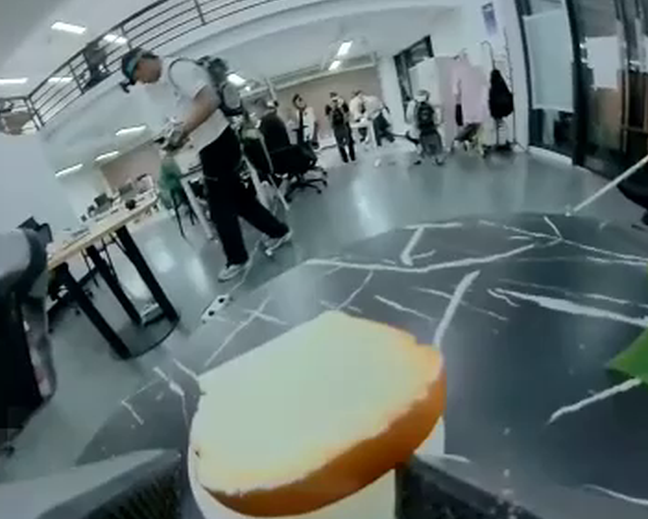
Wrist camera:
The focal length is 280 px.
### is the spot at pixel (451, 141) nearer to camera compared to the standing person near (215, 154)
If something is missing from the image, reply absent.
nope

### What depth does the camera see the spot at pixel (495, 279) at?
Around 10.0 inches.

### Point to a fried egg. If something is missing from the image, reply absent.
absent

